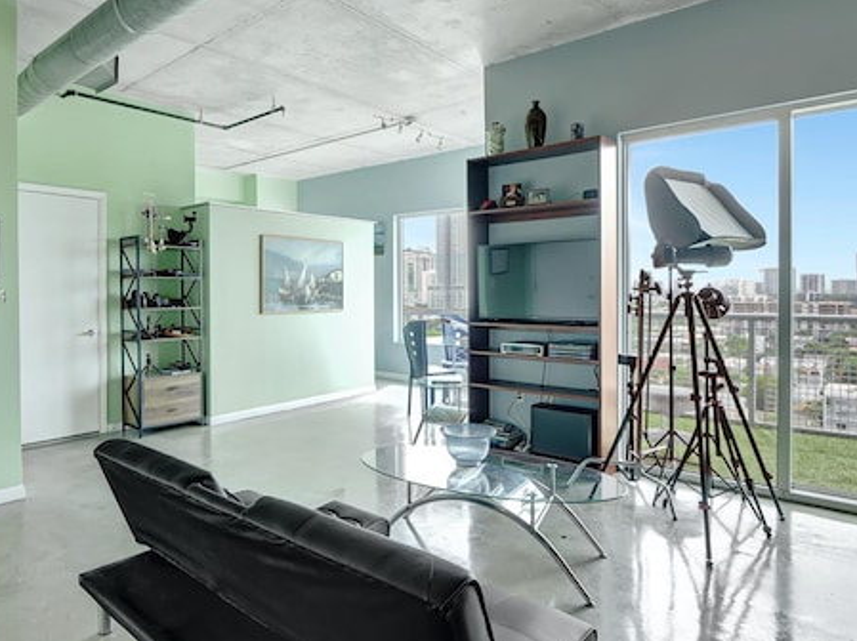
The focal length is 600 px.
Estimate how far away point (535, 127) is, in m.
4.336
